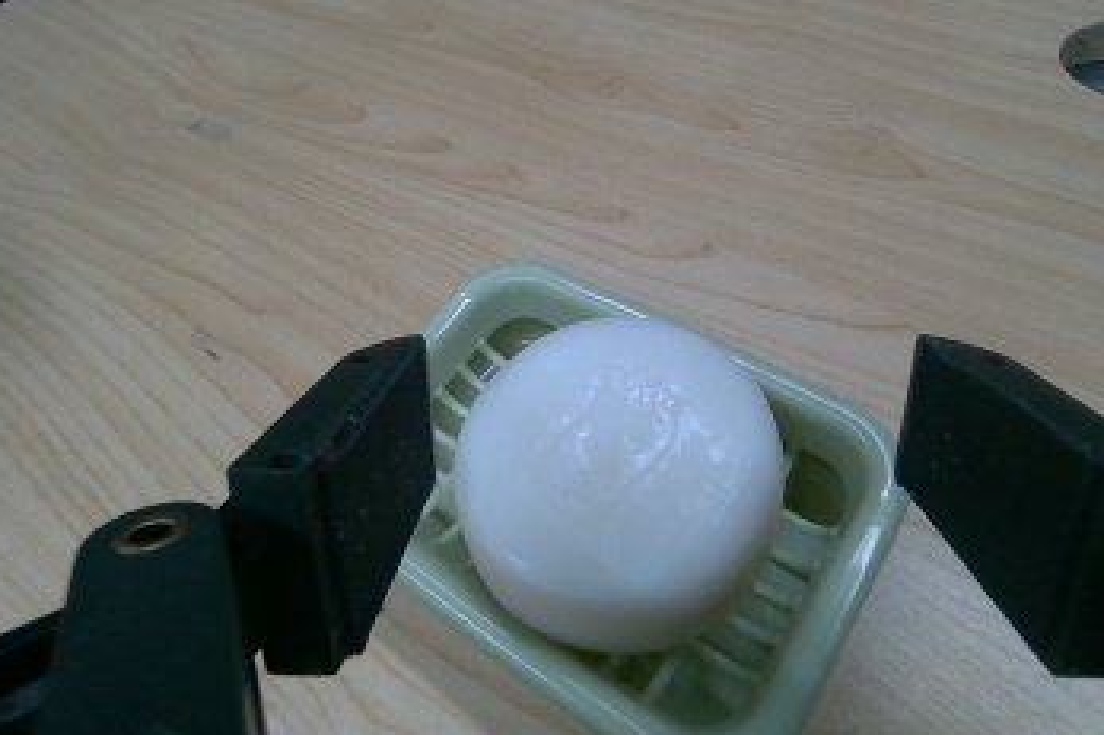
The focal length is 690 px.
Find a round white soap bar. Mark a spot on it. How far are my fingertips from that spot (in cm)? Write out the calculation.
Where the fingertips would meet: at (663, 409), depth ≈ 11.2 cm
Round white soap bar: at (621, 478), depth ≈ 12.8 cm
Forward = object depth - fingertip depth = 12.8 - 11.2 = 1.6 cm
Right of the fingertips ≈ -0.6 cm
Down from the fingertips ≈ 1.4 cm
Total distance = √(forward² + right² + down²) = √(1.6² + (-0.6)² + 1.4²) = 2.2 cm
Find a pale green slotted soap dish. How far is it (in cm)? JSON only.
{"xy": [844, 453], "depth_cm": 14.9}
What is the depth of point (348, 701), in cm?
16.1
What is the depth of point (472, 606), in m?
0.137
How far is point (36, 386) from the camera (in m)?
0.232
